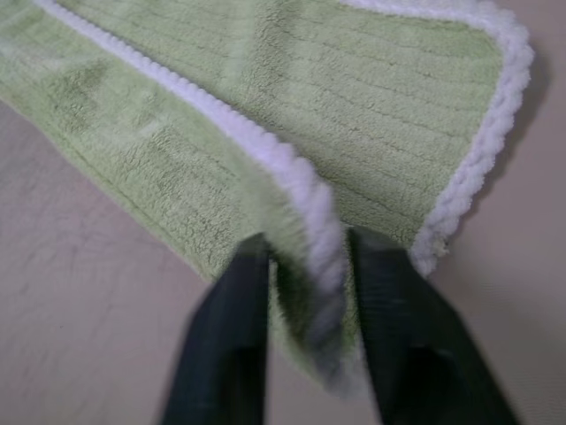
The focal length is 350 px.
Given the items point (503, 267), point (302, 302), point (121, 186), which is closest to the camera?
point (302, 302)

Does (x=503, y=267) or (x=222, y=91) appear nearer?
(x=503, y=267)

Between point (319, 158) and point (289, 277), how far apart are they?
6.6 centimetres

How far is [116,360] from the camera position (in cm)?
13.5

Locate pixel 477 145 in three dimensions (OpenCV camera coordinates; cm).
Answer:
(7.0, -2.3, 12.2)

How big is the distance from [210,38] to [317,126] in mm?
83

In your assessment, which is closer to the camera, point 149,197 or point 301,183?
point 301,183

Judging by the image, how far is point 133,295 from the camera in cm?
14.3

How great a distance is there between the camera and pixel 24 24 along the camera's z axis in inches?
8.94

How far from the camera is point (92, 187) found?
0.17m

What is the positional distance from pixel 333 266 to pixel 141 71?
0.15m

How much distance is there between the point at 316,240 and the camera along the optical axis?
0.08m

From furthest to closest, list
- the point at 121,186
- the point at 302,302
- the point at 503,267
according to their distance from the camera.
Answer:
the point at 121,186
the point at 503,267
the point at 302,302

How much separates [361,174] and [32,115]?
0.589ft

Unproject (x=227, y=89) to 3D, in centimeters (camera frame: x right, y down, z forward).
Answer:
(-2.4, -5.7, 16.3)

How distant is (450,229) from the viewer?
11.6 cm

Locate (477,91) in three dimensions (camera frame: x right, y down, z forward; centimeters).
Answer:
(7.4, -4.5, 12.9)

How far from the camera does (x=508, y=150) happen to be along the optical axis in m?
0.12

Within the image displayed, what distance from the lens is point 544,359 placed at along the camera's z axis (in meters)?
0.10

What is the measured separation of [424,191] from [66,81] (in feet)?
0.61

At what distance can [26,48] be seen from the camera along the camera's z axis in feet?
0.70

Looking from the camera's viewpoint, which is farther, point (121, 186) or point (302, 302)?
point (121, 186)

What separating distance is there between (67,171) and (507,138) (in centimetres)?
19.8
